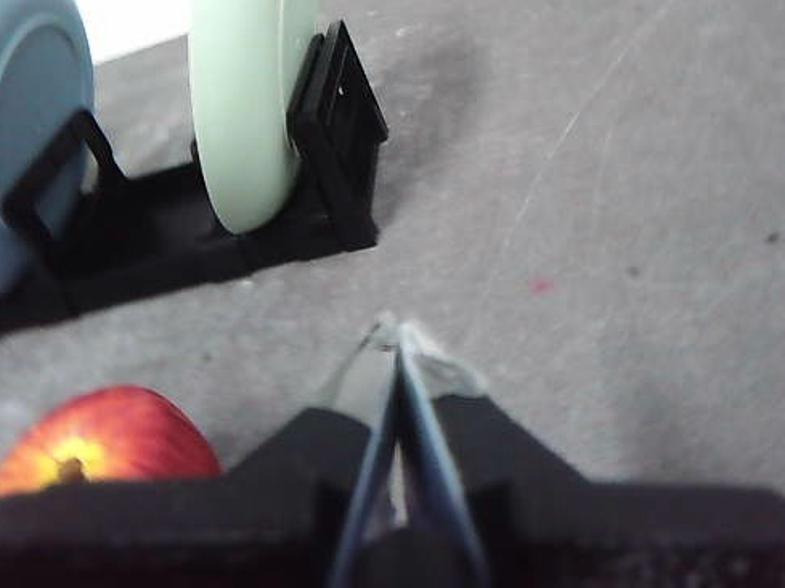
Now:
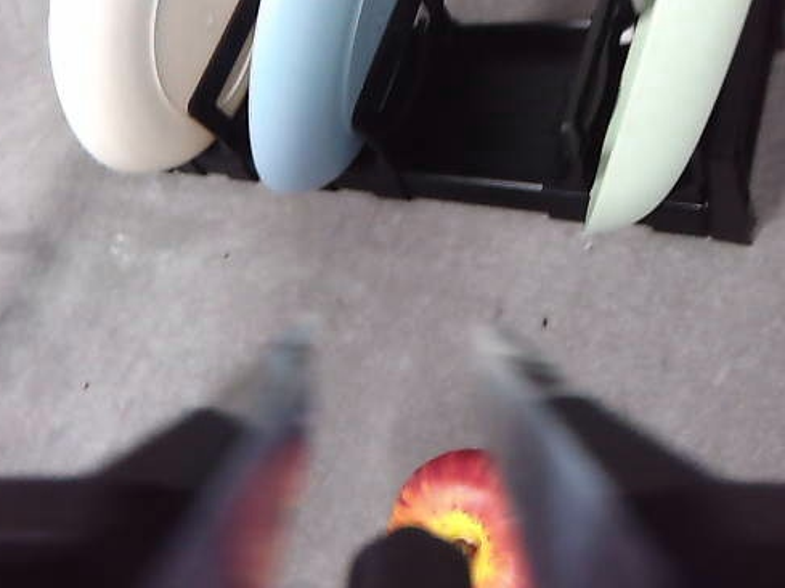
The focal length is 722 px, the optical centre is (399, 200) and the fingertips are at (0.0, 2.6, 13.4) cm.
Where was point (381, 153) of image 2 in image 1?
[41, 263]
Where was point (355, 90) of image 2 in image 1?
[2, 182]
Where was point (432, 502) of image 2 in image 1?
[43, 441]
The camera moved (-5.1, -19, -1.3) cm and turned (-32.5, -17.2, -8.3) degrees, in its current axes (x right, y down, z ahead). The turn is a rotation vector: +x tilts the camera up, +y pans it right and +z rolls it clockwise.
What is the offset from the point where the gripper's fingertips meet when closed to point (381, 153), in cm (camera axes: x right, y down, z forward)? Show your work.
Same point in image 1: (41, 263)
Lens distortion: small
Corrected for the turn = (41, 263) rotated by (32.5, 17.2, 8.3) degrees = (283, -203)
Disparity in y = -203 - 153 = -356 px
Pixels from centre = -203 - 200 = -403 px
Depth = (focal length * move down - pixels from centre * move ahead) / disparity = (722 * (-19) - (-403) * (-1.3)) / (-356) = (-13718 - 523.9) / (-356) = -14241.9 / (-356) = 40.0 cm
Right of the camera = (x - centre x) * depth / focal length = (381 - 399) * 40.0 / 722 = -1.0 cm
Down from the camera = (y - centre y) * depth / focal length = (153 - 200) * 40.0 / 722 = -2.6 cm
Offset = (right, down, depth) - fingertips = (-1.0, -2.6, 40.0) - (0.0, 2.6, 13.4) = (-1.0, -5.2, 26.6) cm
Between the fingers? no
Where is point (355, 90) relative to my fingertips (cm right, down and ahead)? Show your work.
Same point in image 1: (2, 182)
Lens distortion: small
Corrected for the turn = (2, 182) rotated by (32.5, 17.2, 8.3) degrees = (242, -307)
Disparity in y = -307 - 90 = -397 px
Pixels from centre = -307 - 200 = -507 px
Depth = (focal length * move down - pixels from centre * move ahead) / disparity = (722 * (-19) - (-507) * (-1.3)) / (-397) = (-13718 - 659.1) / (-397) = -14377.1 / (-397) = 36.2 cm
Right of the camera = (x - centre x) * depth / focal length = (355 - 399) * 36.2 / 722 = -2.2 cm
Down from the camera = (y - centre y) * depth / focal length = (90 - 200) * 36.2 / 722 = -5.5 cm
Offset = (right, down, depth) - fingertips = (-2.2, -5.5, 36.2) - (0.0, 2.6, 13.4) = (-2.2, -8.1, 22.8) cm
Between the fingers? no
